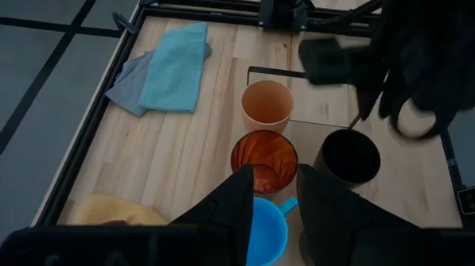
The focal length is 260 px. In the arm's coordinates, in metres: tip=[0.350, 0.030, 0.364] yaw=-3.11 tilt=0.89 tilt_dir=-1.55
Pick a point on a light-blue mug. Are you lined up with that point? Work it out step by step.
Light-blue mug: pixel (266, 232)
Where the gripper would land, going straight down: (258, 260)
Gap right in the picture ≈ 0.008 m
Gap up in the picture ≈ 0.027 m
Picture right, in the arm's axes = (cos(yaw), sin(yaw)) = (cos(-3.11), sin(-3.11)) = (-1.000, -0.032)
Picture up, in the arm's axes = (-sin(yaw), cos(yaw)) = (0.032, -1.000)
Move = gap right × picture right + gap up × picture up = 0.008 × (-1.000, -0.032) + 0.027 × (0.032, -1.000) = (-0.007, -0.027) m
Goal = tip + move = (0.350, 0.030) + (-0.007, -0.027) = (0.343, 0.003) m
Distance to move = √((-0.007)² + (-0.027)²) = 0.028 m
Lined up (within 0.02 m)? 0.028 ≥ 0.02, so no
